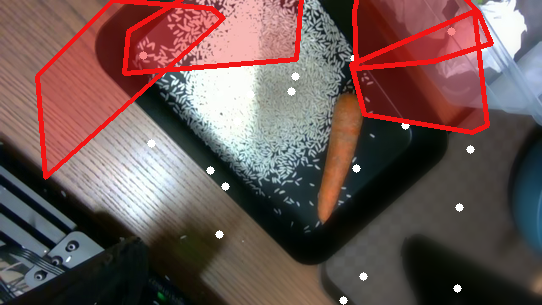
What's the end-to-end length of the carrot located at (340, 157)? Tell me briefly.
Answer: It measures roughly 123mm.
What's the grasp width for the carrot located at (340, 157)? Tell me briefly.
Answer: 25mm wide.
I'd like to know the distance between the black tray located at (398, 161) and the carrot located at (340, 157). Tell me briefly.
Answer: roughly 76mm
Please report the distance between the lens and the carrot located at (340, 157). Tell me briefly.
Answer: Somewhere near 260mm.
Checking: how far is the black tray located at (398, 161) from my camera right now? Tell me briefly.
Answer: Roughly 291mm from the viewpoint.
